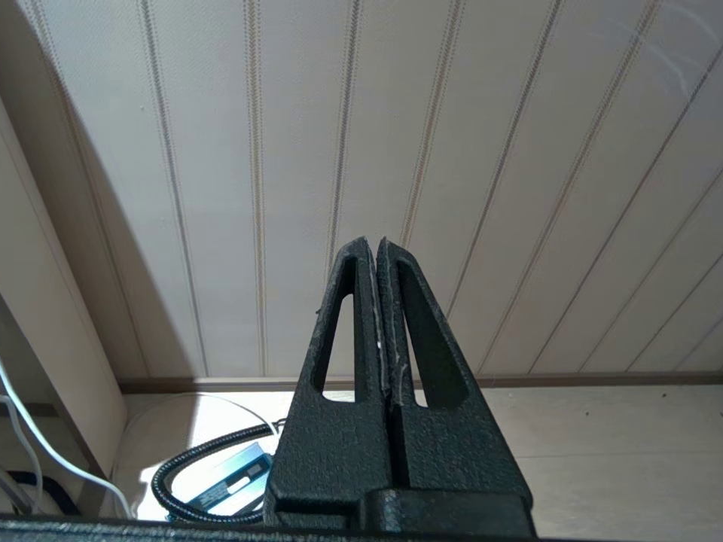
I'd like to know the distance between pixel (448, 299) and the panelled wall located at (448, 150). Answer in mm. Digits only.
374

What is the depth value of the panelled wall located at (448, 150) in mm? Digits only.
786

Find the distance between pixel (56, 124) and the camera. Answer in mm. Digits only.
694

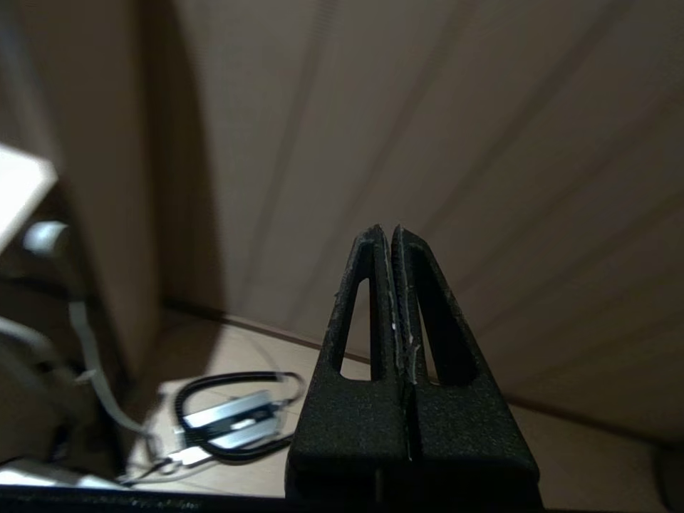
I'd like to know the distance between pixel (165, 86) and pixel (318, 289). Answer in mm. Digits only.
556

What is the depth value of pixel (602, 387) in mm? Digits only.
1184

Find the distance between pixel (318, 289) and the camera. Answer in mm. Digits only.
1067

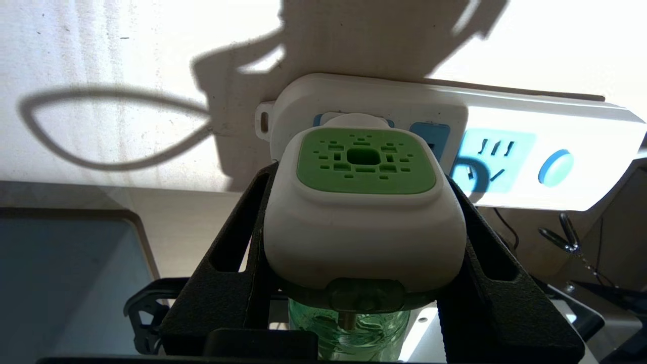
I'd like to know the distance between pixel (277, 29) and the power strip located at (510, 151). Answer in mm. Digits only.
118

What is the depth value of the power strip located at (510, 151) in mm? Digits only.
149

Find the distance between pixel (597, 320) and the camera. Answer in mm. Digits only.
386

